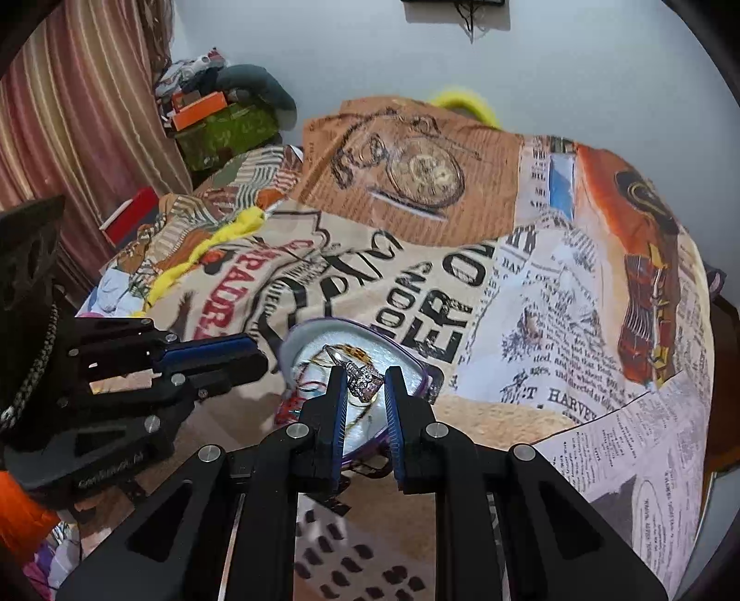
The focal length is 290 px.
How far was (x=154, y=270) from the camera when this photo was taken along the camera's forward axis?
605 millimetres

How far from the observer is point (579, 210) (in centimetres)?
35.2

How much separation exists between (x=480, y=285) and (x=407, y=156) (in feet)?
0.923

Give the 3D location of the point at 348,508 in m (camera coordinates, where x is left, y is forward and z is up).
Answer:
(0.007, 0.129, -0.112)

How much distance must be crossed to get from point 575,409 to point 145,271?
0.875m

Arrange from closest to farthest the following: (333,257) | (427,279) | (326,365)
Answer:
(326,365) → (427,279) → (333,257)

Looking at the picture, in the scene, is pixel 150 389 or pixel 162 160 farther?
pixel 162 160

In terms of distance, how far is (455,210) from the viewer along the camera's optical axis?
399 millimetres

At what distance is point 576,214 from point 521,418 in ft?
1.281

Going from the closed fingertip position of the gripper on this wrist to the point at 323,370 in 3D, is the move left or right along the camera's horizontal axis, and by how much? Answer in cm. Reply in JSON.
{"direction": "left", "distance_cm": 2.6}

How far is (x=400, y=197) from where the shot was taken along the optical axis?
1.313 ft

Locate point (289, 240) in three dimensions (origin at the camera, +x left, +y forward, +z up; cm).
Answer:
(10.7, 41.3, 9.8)

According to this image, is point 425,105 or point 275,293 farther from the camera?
point 425,105

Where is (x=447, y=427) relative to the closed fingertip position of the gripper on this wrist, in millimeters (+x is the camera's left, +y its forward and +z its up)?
(-25, -52, 0)

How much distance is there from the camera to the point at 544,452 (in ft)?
0.391

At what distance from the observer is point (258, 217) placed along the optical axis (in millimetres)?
470

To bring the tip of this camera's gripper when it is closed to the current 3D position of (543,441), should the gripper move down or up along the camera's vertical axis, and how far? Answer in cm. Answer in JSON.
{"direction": "down", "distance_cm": 4.0}

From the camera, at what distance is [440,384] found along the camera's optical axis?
0.620 feet

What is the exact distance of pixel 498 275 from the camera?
0.240 meters

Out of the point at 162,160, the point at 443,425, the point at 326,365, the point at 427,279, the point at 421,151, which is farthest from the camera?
the point at 162,160

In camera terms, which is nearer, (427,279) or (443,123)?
(427,279)

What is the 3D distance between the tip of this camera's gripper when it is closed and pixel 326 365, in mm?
65

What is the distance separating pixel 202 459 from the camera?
6.1cm

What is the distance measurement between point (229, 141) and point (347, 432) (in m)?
1.515

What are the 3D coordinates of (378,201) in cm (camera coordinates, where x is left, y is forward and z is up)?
(-2.5, 39.4, 15.1)

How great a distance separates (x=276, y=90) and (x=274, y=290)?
1.445 m

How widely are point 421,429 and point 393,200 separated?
1.220 feet
